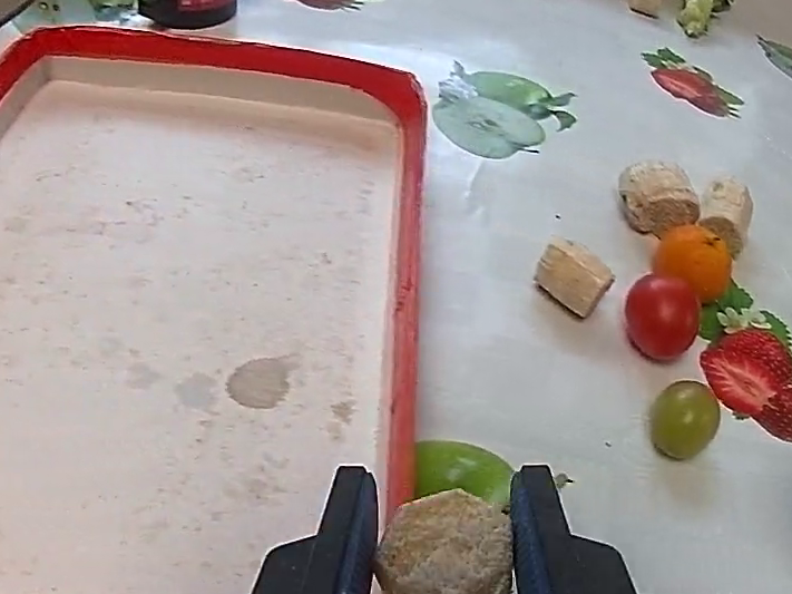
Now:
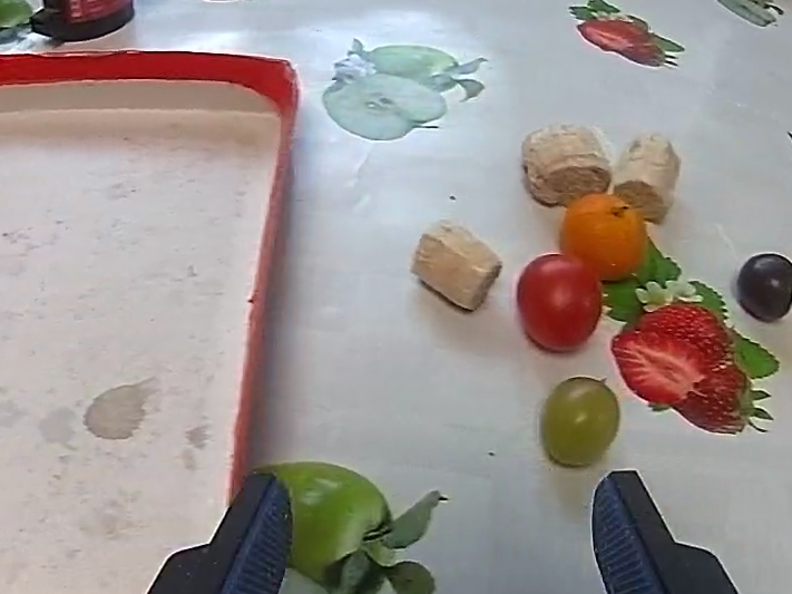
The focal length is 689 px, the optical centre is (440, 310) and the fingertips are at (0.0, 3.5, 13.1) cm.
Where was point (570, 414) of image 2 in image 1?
[679, 414]
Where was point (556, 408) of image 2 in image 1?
[665, 408]
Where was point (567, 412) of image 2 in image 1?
[676, 412]
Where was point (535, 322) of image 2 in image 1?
[641, 333]
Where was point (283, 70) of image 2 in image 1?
[409, 81]
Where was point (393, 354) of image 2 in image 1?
[517, 351]
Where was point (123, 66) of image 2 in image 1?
[245, 57]
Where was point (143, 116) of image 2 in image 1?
[261, 108]
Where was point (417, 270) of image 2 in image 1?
[539, 277]
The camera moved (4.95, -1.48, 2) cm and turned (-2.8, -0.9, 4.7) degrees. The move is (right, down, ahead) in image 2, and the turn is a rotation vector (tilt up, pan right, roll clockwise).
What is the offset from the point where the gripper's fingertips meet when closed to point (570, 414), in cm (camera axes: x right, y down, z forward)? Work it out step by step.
Match in image 1: (679, 414)
Lens distortion: too large to triangulate
Depth by eye ~ 20.5 cm
Right of the camera = (x - centre x) * depth / focal length = (570 - 440) * 20.5 / 689 = 3.9 cm
Down from the camera = (y - centre y) * depth / focal length = (414 - 310) * 20.5 / 689 = 3.1 cm
Offset = (right, down, depth) - fingertips = (3.9, 3.1, 20.5) - (0.0, 3.5, 13.1) = (3.9, -0.4, 7.4) cm
If I closed now, would that point be between the fingertips? no
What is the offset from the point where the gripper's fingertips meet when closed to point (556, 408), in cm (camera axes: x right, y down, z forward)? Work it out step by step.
Match in image 1: (665, 408)
Lens distortion: too large to triangulate
Depth by eye ~ 20.8 cm
Right of the camera = (x - centre x) * depth / focal length = (556 - 440) * 20.8 / 689 = 3.5 cm
Down from the camera = (y - centre y) * depth / focal length = (408 - 310) * 20.8 / 689 = 3.0 cm
Offset = (right, down, depth) - fingertips = (3.5, 3.0, 20.8) - (0.0, 3.5, 13.1) = (3.5, -0.5, 7.7) cm
If I closed now, would that point be between the fingertips? no
